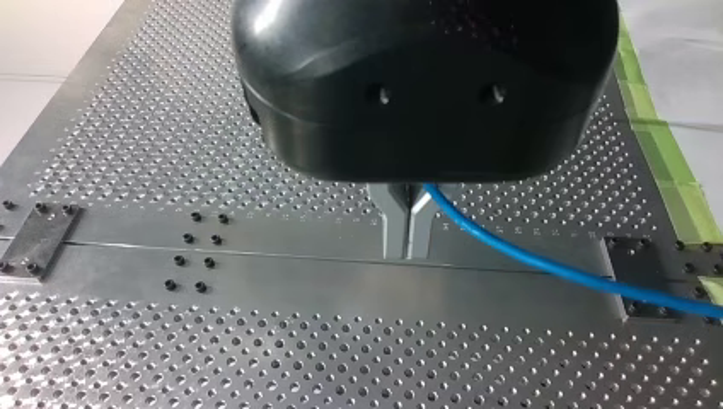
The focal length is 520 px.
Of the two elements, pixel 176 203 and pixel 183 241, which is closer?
pixel 183 241

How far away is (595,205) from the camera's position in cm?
59.9

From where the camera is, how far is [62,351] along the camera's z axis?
1.539 ft

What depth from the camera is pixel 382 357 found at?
47.2cm

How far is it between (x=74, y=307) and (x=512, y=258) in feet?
1.442

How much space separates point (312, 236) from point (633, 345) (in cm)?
33.2

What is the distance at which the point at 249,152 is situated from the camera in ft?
2.128

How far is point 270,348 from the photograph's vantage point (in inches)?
18.73

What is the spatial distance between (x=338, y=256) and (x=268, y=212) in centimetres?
10.1

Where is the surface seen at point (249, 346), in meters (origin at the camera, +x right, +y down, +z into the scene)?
(-0.108, 0.116, 0.476)

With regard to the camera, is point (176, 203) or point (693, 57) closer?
point (176, 203)

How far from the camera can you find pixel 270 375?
458 mm

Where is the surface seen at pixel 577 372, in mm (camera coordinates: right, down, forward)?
(188, 136, 467)

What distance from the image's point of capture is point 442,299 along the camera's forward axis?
1.684 feet

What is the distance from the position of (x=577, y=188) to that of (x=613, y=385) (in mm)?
244

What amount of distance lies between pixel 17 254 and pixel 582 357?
565mm

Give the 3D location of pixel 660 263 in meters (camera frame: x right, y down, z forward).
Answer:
(0.308, 0.045, 0.546)

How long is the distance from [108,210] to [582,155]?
1.866 feet

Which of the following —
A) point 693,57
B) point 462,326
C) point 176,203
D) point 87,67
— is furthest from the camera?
point 693,57

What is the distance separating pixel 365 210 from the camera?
589mm

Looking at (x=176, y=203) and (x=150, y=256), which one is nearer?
(x=150, y=256)

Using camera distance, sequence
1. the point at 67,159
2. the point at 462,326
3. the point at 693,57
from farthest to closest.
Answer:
the point at 693,57, the point at 67,159, the point at 462,326

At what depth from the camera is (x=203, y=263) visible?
1.747ft
